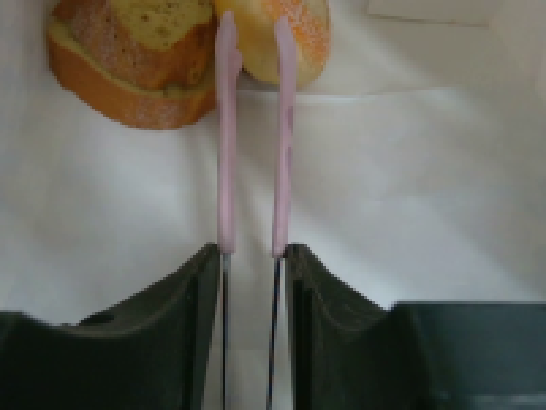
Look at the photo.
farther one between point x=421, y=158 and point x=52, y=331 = Point x=421, y=158
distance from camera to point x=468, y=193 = 241 mm
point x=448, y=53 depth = 260 mm
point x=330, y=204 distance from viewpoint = 231 mm
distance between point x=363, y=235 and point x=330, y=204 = 28 mm
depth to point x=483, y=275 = 230 mm
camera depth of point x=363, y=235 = 229 mm
